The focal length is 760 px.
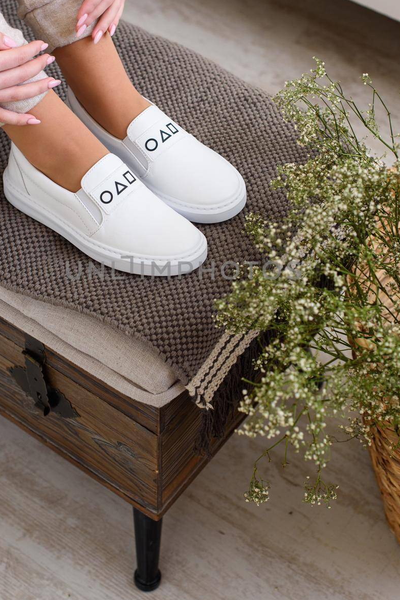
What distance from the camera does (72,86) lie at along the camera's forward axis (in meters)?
0.84

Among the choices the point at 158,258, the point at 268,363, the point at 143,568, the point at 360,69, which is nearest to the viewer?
the point at 268,363

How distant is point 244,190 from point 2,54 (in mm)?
283

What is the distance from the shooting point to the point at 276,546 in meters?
0.98

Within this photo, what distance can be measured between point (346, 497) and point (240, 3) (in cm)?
106

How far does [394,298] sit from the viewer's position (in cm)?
85

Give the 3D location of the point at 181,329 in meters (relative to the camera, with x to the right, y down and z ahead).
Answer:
(-0.02, 0.03, 0.72)

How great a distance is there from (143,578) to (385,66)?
106 cm

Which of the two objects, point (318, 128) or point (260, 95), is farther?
point (260, 95)

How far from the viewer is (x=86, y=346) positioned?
734 millimetres

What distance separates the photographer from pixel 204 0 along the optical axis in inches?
62.5

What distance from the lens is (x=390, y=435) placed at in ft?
2.53

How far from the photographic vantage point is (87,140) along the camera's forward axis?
0.76 meters

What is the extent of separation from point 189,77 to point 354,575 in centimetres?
65

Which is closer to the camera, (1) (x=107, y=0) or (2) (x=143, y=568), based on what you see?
(1) (x=107, y=0)

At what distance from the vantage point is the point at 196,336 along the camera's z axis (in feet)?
2.37

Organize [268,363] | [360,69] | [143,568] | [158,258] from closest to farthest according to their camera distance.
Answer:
[268,363] < [158,258] < [143,568] < [360,69]

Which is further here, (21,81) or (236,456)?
(236,456)

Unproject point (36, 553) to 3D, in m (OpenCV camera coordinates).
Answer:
(-0.20, 0.32, 0.96)

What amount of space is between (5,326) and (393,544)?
56cm

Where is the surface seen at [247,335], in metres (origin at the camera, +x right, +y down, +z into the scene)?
(0.05, 0.03, 0.75)

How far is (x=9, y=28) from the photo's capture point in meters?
0.73

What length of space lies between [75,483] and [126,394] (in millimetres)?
351
